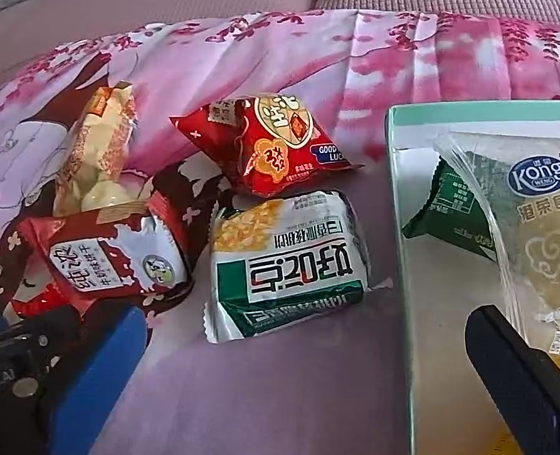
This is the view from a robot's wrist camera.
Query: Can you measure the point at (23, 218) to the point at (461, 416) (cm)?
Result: about 29.3 centimetres
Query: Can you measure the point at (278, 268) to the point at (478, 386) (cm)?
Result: about 9.5 centimetres
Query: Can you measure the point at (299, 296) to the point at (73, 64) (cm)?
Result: about 38.1 centimetres
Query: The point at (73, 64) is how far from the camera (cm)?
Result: about 36.0 centimetres
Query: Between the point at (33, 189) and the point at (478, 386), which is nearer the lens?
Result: the point at (478, 386)
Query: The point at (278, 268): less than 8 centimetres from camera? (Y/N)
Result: N
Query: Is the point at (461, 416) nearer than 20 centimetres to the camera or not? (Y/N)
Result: Y
